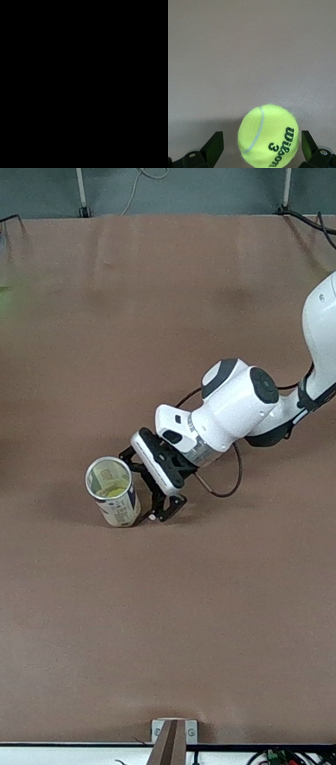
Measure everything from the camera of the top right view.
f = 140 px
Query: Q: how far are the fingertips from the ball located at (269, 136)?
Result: 4.2 centimetres
